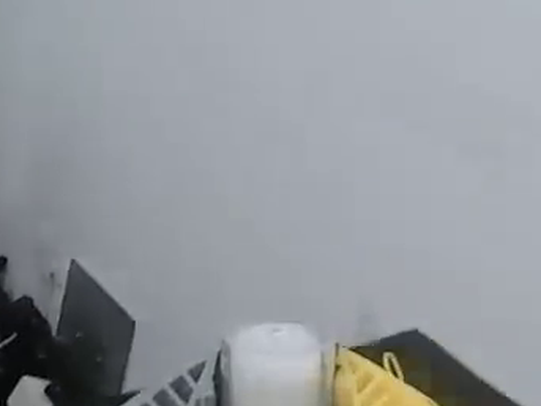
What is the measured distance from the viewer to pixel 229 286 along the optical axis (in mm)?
1145

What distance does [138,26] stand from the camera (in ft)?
4.257

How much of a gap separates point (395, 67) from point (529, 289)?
30.5cm

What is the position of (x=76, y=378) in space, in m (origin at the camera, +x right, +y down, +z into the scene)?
(-0.432, 0.392, 1.613)

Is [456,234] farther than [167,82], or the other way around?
[167,82]

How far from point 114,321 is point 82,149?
14.08 inches

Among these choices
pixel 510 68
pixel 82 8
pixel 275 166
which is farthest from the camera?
pixel 82 8

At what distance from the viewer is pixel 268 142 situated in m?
1.039

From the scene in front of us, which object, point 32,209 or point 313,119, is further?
point 32,209

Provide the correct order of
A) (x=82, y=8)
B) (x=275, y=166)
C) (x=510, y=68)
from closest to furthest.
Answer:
1. (x=510, y=68)
2. (x=275, y=166)
3. (x=82, y=8)

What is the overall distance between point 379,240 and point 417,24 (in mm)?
260

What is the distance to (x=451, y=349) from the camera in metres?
0.794

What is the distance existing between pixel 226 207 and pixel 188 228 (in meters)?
0.120

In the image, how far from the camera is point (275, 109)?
1024mm

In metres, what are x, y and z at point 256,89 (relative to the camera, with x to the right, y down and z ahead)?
(-0.020, -0.165, 1.052)

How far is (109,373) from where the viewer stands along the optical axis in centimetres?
149.1

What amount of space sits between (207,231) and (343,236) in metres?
0.325

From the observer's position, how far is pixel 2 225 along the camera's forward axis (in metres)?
1.891

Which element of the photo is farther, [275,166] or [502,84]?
[275,166]

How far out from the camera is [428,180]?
2.659ft

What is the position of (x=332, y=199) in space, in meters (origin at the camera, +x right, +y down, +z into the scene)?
(0.082, -0.004, 0.943)

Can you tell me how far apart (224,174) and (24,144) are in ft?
2.593

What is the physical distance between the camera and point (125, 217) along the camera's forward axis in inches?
54.94
